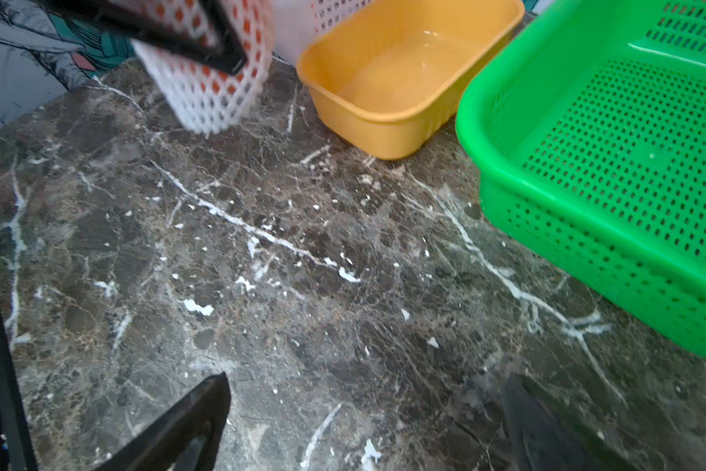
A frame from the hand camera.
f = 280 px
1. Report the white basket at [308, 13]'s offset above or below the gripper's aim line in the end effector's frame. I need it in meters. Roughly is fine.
0.15 m up
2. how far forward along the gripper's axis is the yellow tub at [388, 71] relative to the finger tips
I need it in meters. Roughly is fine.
roughly 0.36 m
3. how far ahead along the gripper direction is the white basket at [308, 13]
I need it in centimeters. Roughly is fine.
roughly 31 cm
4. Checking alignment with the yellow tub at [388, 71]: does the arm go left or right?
right
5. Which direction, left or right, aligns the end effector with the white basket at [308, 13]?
left
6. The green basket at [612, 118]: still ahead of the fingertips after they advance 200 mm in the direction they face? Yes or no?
yes
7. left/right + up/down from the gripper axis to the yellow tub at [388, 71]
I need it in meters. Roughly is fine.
0.03 m right, 0.10 m up
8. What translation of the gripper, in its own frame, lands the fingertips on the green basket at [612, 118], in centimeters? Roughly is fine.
26 cm right, 6 cm up, 25 cm forward
